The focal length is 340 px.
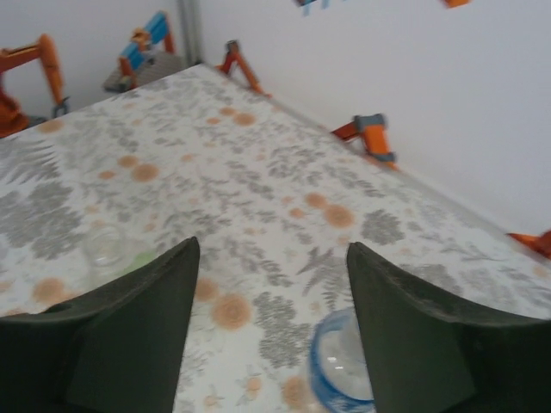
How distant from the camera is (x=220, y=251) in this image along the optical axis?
421mm

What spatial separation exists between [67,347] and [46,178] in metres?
0.534

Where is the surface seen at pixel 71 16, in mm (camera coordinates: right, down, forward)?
(-359, -330, 586)

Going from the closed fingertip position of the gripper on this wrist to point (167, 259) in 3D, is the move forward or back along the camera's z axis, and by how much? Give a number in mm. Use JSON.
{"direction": "back", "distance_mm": 33}

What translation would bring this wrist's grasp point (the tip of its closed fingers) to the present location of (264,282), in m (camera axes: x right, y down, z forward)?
(-0.013, 0.071, 0.246)

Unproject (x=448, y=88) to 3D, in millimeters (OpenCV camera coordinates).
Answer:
(226, -155, 444)

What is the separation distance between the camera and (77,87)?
2.157 feet

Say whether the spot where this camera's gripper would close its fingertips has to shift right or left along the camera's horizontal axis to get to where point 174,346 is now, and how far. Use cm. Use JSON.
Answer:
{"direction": "left", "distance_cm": 3.3}

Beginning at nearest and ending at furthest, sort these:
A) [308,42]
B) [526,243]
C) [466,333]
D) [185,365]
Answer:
[466,333] → [185,365] → [526,243] → [308,42]

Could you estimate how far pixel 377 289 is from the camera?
0.107m

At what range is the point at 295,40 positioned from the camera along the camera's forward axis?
1.914ft

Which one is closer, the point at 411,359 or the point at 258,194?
the point at 411,359

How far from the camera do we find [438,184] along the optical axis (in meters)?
0.527

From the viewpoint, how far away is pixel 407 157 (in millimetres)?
544

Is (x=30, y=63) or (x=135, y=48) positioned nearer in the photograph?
(x=30, y=63)

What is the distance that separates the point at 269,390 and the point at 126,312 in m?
0.285

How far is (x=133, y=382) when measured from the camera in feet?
0.273

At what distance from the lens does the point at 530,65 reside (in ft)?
1.214

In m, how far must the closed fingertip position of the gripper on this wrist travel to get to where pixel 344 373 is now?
0.122

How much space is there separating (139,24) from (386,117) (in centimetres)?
52.5

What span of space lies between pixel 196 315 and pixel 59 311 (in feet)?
1.023

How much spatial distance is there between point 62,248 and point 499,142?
22.36 inches

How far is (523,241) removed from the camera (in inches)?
18.50

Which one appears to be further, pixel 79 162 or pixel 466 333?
pixel 79 162

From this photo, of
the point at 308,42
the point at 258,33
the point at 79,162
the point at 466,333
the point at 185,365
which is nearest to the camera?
the point at 466,333

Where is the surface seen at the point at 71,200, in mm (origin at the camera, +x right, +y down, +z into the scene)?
(-286, -6, 466)

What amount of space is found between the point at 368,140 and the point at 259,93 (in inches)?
10.50
